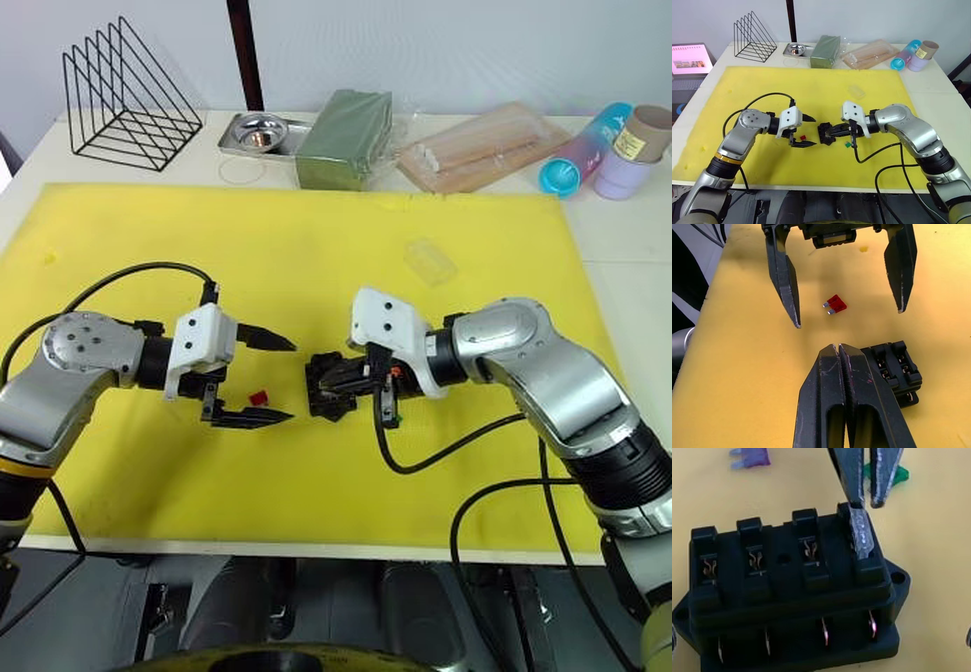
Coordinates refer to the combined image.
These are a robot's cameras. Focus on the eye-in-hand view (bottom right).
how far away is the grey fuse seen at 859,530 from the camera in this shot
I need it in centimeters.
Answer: 14 cm
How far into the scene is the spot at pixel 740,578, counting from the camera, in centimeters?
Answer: 13 cm
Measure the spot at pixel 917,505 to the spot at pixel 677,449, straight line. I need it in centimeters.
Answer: 12 cm
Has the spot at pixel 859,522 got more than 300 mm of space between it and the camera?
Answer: No
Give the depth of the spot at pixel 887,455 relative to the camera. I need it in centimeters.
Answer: 11 cm
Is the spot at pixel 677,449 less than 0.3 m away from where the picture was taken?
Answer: Yes
